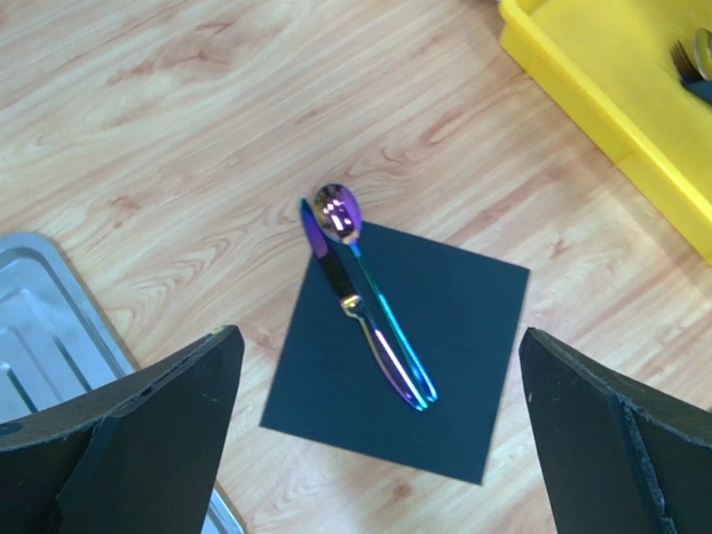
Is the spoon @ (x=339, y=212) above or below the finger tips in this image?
Above.

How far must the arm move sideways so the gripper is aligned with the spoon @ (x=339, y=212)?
0.040m left.

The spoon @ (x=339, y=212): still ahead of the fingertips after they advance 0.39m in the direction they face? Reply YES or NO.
NO.

